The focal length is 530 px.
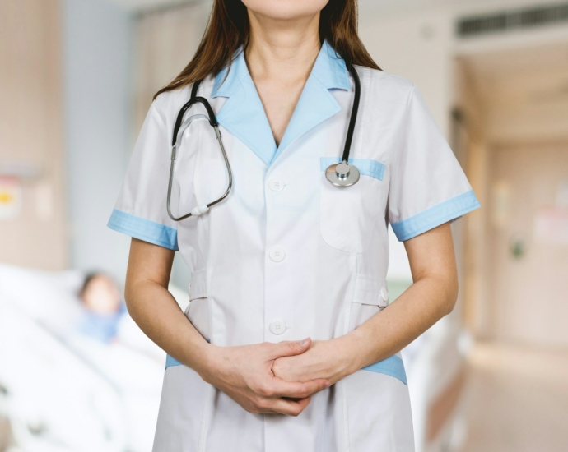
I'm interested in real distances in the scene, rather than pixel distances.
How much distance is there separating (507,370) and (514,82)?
2.51 metres

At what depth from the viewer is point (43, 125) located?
9.89 feet

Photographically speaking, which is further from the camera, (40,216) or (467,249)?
(467,249)

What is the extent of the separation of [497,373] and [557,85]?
2.65 m

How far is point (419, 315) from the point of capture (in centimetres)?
69

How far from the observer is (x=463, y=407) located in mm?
3172

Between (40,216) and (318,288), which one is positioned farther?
(40,216)

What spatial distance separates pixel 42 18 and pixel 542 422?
3846 millimetres

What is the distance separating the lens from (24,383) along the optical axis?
204 centimetres

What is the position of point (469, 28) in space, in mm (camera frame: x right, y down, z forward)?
(1284, -1369, 3631)

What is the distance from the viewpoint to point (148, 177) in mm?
786

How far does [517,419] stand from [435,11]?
2728mm

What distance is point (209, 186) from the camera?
0.72 meters

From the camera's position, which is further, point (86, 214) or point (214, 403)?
point (86, 214)

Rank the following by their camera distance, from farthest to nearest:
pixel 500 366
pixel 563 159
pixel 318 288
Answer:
pixel 563 159 > pixel 500 366 > pixel 318 288

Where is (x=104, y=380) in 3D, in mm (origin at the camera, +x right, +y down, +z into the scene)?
(-648, 562, 1900)

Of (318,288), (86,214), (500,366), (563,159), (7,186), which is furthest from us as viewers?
(563,159)

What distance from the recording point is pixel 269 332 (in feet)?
2.25

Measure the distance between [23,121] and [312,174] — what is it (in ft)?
8.92

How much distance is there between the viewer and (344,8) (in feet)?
2.69

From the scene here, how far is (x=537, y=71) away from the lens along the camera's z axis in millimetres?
4219

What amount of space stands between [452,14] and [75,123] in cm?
263

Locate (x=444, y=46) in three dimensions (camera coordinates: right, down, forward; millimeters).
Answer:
(1101, -1237, 3609)
